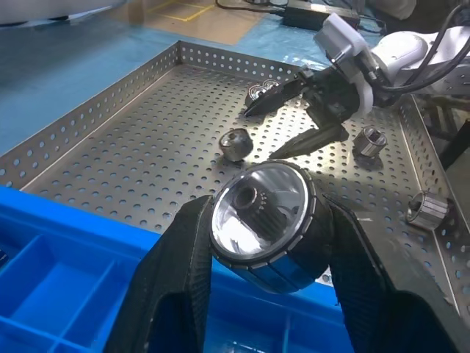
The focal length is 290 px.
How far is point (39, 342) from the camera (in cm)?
15.3
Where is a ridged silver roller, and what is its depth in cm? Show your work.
Location: (428, 209)
Opposite edges: (408, 204), (445, 216)
Apparent size = sqrt((445 - 408)**2 + (216 - 204)**2) = 39 px
Real size ~ 3.8 cm
Depth = focal length * real size / apparent size = 290 * 3.8 / 39 = 28.3 cm
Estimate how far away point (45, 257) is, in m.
0.191
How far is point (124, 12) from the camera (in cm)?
70.9
